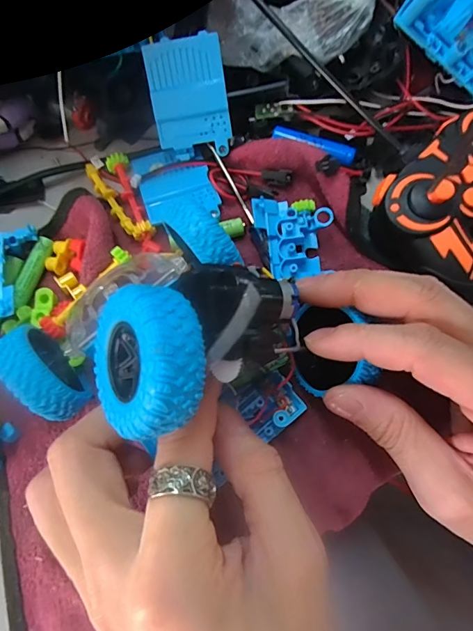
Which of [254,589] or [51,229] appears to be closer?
[254,589]

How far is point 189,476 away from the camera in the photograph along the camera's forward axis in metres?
0.128

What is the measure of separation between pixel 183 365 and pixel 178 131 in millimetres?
173

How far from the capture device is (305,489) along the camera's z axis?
0.637 feet

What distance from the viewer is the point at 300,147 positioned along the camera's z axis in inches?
8.94

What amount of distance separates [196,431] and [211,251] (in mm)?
80

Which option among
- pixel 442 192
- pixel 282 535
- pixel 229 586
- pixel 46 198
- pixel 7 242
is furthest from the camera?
pixel 46 198

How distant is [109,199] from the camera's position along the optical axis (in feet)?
0.774

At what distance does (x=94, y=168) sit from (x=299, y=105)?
0.129 meters

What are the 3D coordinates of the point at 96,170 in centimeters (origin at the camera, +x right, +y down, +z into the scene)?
(-8.6, -8.9, 24.6)

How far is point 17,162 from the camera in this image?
0.253 metres

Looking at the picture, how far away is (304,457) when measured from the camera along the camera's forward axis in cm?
19.9

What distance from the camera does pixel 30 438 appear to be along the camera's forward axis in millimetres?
210

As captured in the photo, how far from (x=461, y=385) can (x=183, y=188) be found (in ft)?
0.580

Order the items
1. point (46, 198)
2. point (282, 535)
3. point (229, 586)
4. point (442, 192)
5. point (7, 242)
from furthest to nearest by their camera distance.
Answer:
point (46, 198), point (7, 242), point (442, 192), point (282, 535), point (229, 586)

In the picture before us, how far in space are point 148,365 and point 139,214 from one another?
147 millimetres

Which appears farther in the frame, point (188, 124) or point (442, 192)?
point (188, 124)

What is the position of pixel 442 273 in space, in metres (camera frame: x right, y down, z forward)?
(0.102, -0.021, 0.199)

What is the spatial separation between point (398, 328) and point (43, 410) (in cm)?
15.2

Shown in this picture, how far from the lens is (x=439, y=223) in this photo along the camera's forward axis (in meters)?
0.197

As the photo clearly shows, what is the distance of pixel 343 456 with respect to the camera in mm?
203

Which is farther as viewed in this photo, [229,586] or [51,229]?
[51,229]

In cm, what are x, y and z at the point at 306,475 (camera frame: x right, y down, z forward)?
(3.4, 7.8, 19.6)
